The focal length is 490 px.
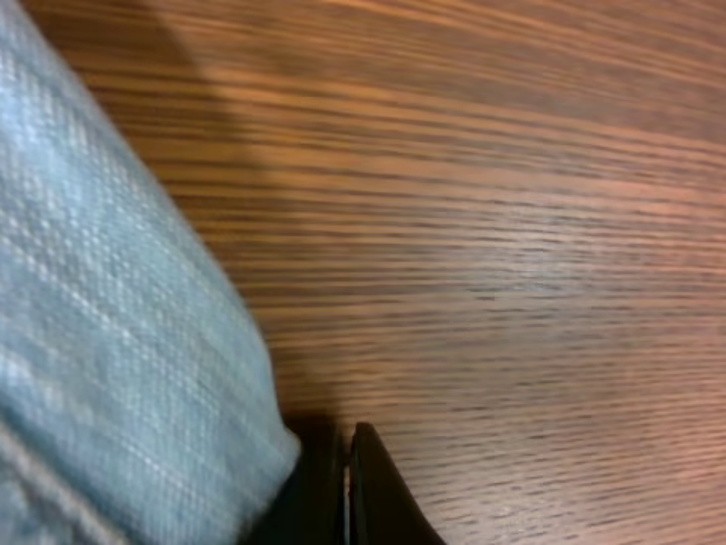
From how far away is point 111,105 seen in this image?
0.077 meters

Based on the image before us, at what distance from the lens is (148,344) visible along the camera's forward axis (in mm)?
79

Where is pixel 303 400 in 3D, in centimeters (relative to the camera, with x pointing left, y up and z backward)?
(1.2, -2.5, -9.4)

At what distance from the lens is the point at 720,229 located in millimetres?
131

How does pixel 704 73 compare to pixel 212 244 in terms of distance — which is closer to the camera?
pixel 212 244

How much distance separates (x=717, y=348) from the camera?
13.6 cm

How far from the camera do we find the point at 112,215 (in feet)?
0.244

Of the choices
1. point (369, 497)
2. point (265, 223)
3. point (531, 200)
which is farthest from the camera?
point (531, 200)

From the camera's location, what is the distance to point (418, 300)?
101 millimetres

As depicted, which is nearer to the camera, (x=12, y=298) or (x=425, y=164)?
(x=12, y=298)

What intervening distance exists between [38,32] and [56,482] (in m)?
0.069

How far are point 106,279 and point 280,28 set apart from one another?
5.2cm

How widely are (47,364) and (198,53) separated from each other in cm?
5.5

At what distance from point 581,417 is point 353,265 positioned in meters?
0.071

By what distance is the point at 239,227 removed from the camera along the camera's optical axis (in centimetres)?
8.7

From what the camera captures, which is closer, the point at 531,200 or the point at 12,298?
the point at 12,298

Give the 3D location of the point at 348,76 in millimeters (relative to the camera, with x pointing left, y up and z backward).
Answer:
(3, 36, -91)

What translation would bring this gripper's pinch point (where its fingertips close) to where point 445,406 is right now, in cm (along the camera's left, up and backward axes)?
(-2.1, 0.5, -1.1)

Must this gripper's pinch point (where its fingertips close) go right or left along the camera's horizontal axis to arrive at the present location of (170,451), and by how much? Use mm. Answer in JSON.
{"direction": "left", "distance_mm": 29}

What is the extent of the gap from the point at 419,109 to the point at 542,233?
0.040 m

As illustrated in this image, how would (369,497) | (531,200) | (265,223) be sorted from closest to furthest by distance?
1. (369,497)
2. (265,223)
3. (531,200)

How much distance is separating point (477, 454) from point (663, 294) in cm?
6.4

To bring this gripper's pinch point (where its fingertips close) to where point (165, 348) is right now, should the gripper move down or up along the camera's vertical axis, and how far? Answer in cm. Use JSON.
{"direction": "up", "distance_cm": 2.1}

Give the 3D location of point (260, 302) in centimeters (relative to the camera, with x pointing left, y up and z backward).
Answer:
(1.9, -0.5, -8.9)

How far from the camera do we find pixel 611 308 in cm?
12.0

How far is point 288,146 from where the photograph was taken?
0.088 meters

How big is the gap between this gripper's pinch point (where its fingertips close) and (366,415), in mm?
8
